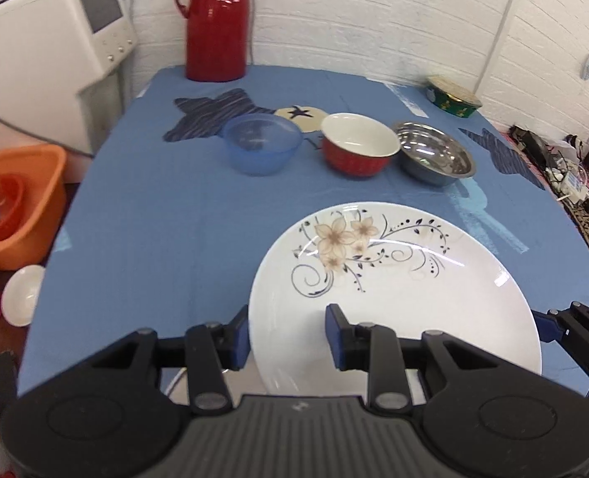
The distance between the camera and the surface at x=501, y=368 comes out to 6.2 centimetres.
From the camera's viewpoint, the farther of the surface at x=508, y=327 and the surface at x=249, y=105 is the surface at x=249, y=105.
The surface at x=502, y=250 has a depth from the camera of 35.6 centimetres.
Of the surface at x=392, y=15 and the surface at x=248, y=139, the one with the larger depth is the surface at x=392, y=15.
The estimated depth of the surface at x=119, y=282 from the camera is 25.5 centimetres.
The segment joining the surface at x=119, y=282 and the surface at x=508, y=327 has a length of 31.5 centimetres.
